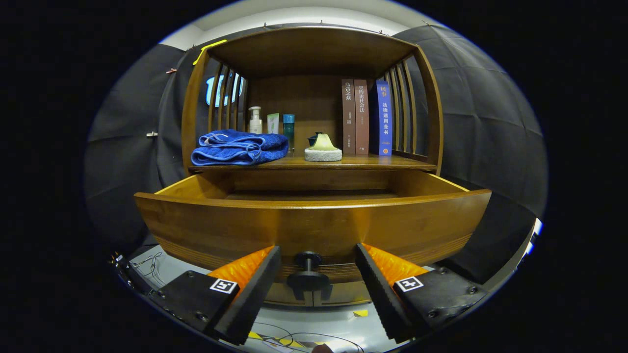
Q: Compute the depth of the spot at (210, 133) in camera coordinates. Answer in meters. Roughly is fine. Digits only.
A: 0.28
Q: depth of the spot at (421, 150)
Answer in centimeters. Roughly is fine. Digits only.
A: 78
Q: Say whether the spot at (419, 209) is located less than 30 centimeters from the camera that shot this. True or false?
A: True
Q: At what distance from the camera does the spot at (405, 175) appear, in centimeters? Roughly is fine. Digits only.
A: 36
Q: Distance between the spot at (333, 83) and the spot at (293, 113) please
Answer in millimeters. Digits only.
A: 216
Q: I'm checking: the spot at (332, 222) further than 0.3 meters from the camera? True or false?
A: False
